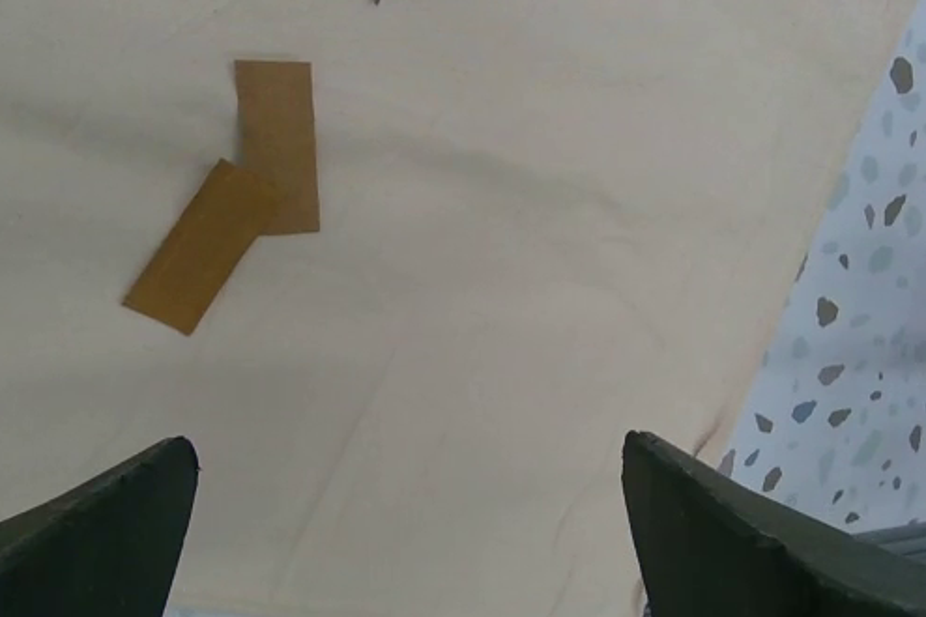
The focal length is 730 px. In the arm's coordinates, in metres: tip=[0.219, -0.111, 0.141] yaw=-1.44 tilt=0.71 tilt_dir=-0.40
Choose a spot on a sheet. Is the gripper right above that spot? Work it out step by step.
Sheet: at (593, 107)
Spot straight below the gripper: (279, 314)
Offset right in the picture ≈ 0.131 m
Offset up in the picture ≈ 0.074 m
Picture right, in the arm's axes = (cos(yaw), sin(yaw)) = (cos(-1.44), sin(-1.44)) = (0.130, -0.991)
Picture up, in the arm's axes = (-sin(yaw), cos(yaw)) = (0.991, 0.130)
Move = offset right × picture right + offset up × picture up = 0.131 × (0.130, -0.991) + 0.074 × (0.991, 0.130) = (0.090, -0.120) m
Goal = tip + move = (0.219, -0.111) + (0.090, -0.120) = (0.309, -0.231) m
Distance to move = √(0.090² + (-0.120)²) = 0.150 m
Lined up (within 0.02 m)? 0.150 ≥ 0.02, so no
